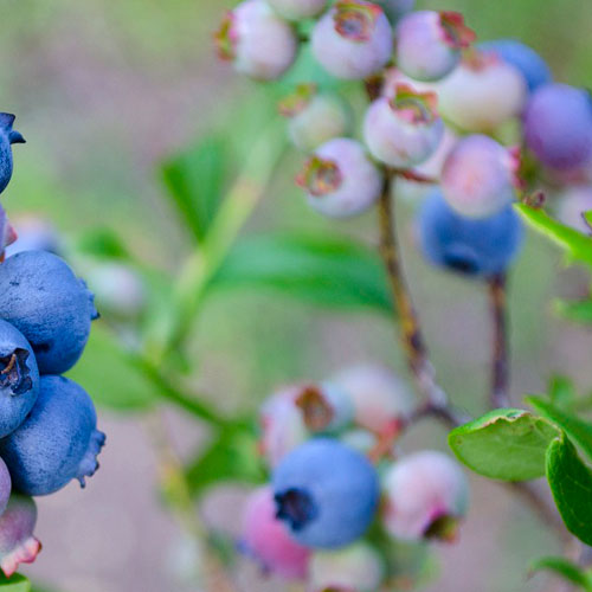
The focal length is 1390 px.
Query: Where along the depth axis is the thin twig at x=499, y=342, counting from the camera?
Result: 222mm
Query: Where along the depth axis is the spot at pixel x=429, y=493, counting from the camera?
Result: 196mm
Query: Where along the depth axis is the spot at pixel x=283, y=259, counting from the camera?
Result: 263mm
Query: Where along the depth axis is the spot at pixel x=585, y=495, counting from the camera?
Result: 154mm
Query: Where along the depth axis is the spot at pixel x=574, y=483, counting from the camera?
Result: 152mm
